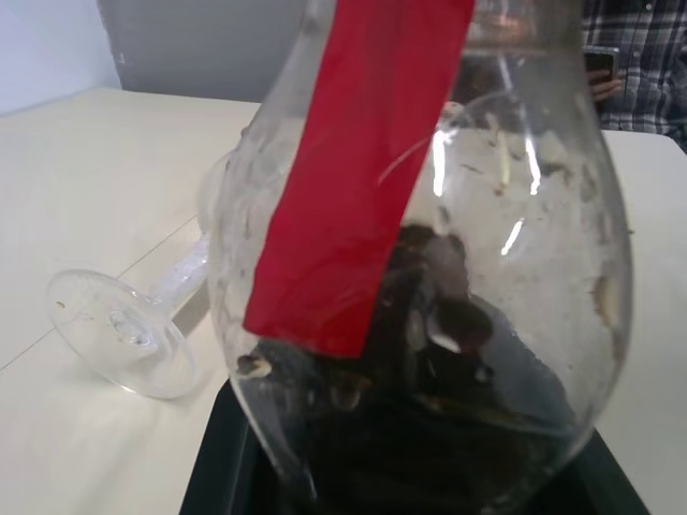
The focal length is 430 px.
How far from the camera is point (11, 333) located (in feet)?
0.823

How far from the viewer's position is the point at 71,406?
21.1 centimetres

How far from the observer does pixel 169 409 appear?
0.209 m

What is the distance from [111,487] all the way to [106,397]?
0.052 meters

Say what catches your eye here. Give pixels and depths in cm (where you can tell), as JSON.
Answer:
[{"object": "wine glass", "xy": [123, 332]}, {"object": "plaid shirt", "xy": [634, 55], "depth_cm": 79.8}, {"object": "red tape strip", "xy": [354, 182]}, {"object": "drink", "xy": [430, 428]}]

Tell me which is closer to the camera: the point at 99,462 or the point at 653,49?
the point at 99,462

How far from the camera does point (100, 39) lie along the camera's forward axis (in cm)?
73.1

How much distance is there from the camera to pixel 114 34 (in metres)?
0.726

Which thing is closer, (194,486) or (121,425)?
(194,486)

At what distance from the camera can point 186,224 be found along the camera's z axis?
35.5cm

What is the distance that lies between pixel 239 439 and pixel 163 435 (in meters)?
0.163

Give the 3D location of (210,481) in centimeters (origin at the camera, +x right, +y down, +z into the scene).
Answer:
(-1.9, 3.1, 5.8)

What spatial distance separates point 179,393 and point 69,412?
0.183 ft

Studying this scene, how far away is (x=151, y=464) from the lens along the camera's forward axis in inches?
7.35

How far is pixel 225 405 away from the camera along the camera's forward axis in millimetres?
68

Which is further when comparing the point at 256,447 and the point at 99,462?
the point at 99,462

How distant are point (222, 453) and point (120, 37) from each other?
87.1cm

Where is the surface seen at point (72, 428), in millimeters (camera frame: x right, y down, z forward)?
(-135, 83, 201)
